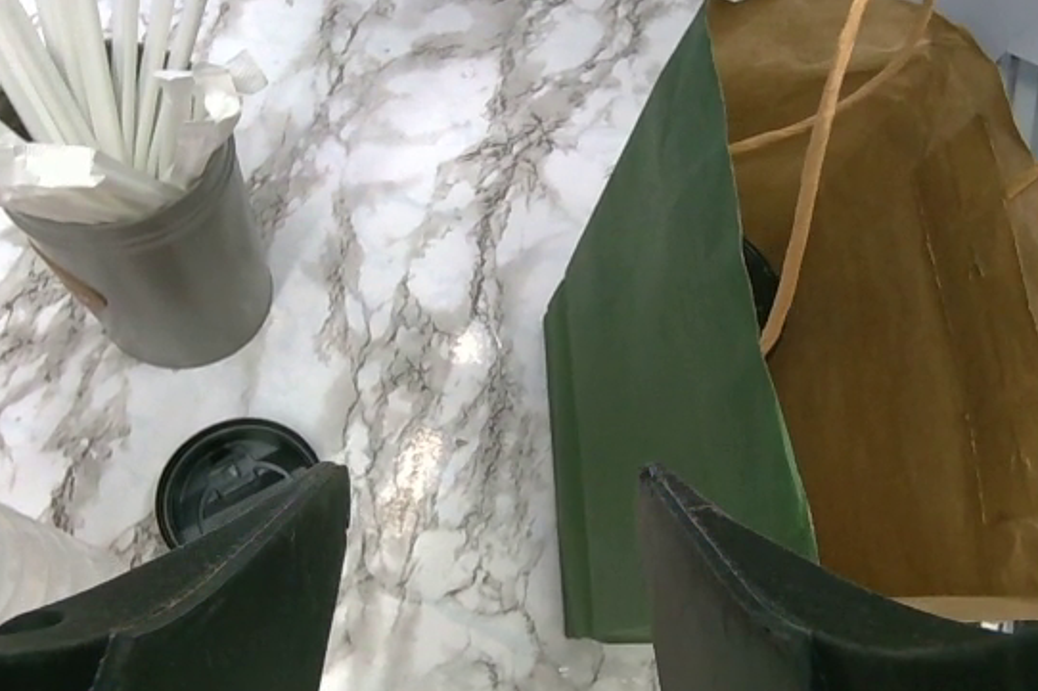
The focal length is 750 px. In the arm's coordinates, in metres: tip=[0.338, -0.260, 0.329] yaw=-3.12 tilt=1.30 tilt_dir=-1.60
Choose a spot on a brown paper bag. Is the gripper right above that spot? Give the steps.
Brown paper bag: pixel (939, 376)
Spot straight below the gripper: (426, 636)
Offset right in the picture ≈ 0.190 m
Offset up in the picture ≈ 0.079 m
Picture right, in the arm's axes = (cos(yaw), sin(yaw)) = (cos(-3.12), sin(-3.12)) = (-1.000, -0.022)
Picture up, in the arm's axes = (-sin(yaw), cos(yaw)) = (0.022, -1.000)
Move = offset right × picture right + offset up × picture up = 0.190 × (-1.000, -0.022) + 0.079 × (0.022, -1.000) = (-0.188, -0.083) m
New position = tip + move = (0.338, -0.260) + (-0.188, -0.083) = (0.150, -0.343) m
Distance to move = √((-0.188)² + (-0.083)²) = 0.206 m
Lined up (within 0.02 m)? 0.206 ≥ 0.02, so no
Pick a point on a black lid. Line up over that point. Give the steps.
Black lid: pixel (236, 462)
Spot straight below the gripper: (426, 636)
Offset right in the picture ≈ -0.115 m
Offset up in the picture ≈ 0.095 m
Picture right, in the arm's axes = (cos(yaw), sin(yaw)) = (cos(-3.12), sin(-3.12)) = (-1.000, -0.022)
Picture up, in the arm's axes = (-sin(yaw), cos(yaw)) = (0.022, -1.000)
Move = offset right × picture right + offset up × picture up = -0.115 × (-1.000, -0.022) + 0.095 × (0.022, -1.000) = (0.117, -0.092) m
New position = tip + move = (0.338, -0.260) + (0.117, -0.092) = (0.455, -0.352) m
Distance to move = √(0.117² + (-0.092)²) = 0.149 m
Lined up already (within 0.02 m)? 0.149 ≥ 0.02, so no
